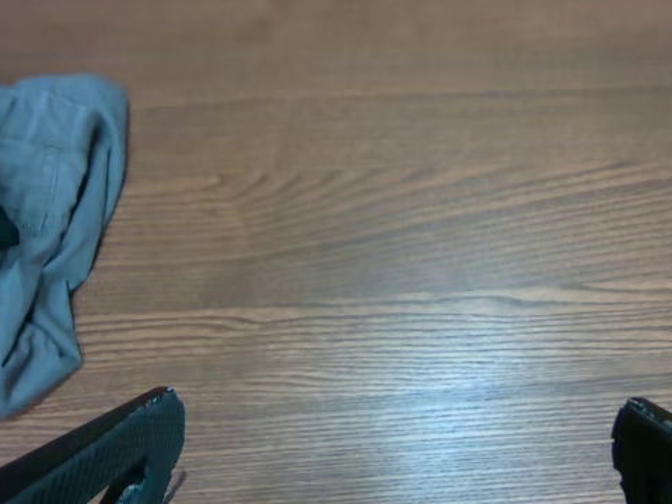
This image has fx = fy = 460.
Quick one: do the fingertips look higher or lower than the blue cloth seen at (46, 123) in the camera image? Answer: lower
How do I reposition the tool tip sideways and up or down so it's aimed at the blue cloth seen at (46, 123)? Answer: left by 261 mm, up by 12 mm
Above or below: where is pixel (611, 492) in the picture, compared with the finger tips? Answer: below
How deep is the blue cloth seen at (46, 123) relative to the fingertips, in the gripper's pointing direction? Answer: 268 mm
